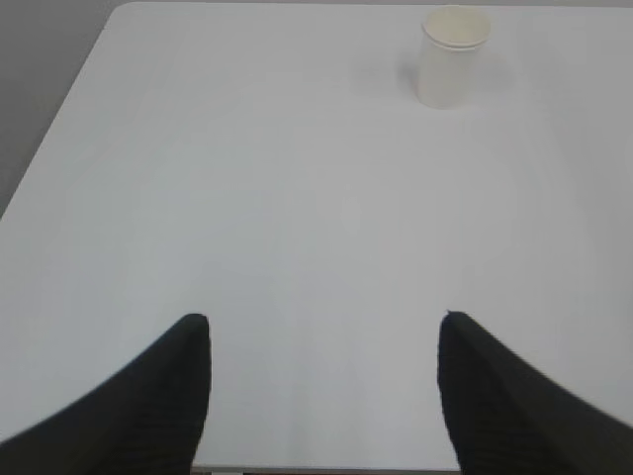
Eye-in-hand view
[request] Who's closer to the camera, the paper cup @ [454, 57] or pixel [13, 389]? Use a full sentence.
[reply] Of the paper cup @ [454, 57] and pixel [13, 389], the camera is closer to pixel [13, 389].
[request] What's the z-distance of pixel [568, 75] from the camera? Use a full sentence.
[reply] In this image, the depth of pixel [568, 75] is roughly 57.7 cm.
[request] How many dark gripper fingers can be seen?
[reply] There are two dark gripper fingers.
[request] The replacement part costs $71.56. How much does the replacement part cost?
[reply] $71.56
[request] How far apart are pixel [13, 389] and the paper cup @ [454, 57] in real space, point to point? Use a full sentence.
[reply] In the real scene, pixel [13, 389] and the paper cup @ [454, 57] are separated by 47.3 cm, point to point.
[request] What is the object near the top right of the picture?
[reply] An upside-down white cup
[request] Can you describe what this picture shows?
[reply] A mostly empty white table with a pale upside-down cup near its far edge, and two dark gripper fingers in the foreground.
